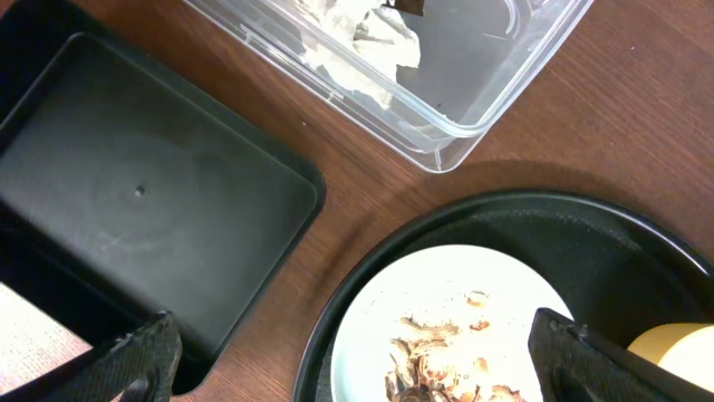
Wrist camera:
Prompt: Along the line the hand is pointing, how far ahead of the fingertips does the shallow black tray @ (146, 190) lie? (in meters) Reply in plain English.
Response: 0.193 m more.

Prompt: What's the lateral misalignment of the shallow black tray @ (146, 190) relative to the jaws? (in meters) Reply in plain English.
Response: Around 0.170 m left.

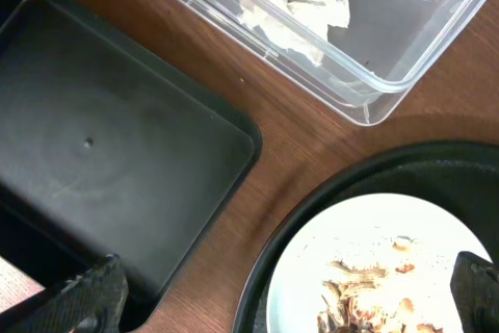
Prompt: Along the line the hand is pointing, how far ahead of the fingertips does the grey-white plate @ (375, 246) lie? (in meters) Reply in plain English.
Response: 0.147 m more.

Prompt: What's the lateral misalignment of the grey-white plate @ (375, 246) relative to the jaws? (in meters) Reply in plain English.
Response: Around 0.070 m right.

